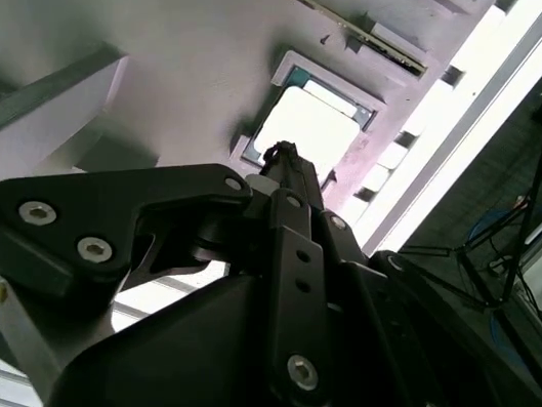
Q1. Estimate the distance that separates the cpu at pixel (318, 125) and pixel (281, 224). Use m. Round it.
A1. 0.11 m

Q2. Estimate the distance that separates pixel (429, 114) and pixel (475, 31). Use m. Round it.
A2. 0.04 m

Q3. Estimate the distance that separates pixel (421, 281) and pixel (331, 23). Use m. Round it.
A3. 0.13 m

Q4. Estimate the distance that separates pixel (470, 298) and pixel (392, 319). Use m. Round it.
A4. 1.04 m

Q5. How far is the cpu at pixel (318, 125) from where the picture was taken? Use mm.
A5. 201 mm

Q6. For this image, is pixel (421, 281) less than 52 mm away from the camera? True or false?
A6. false

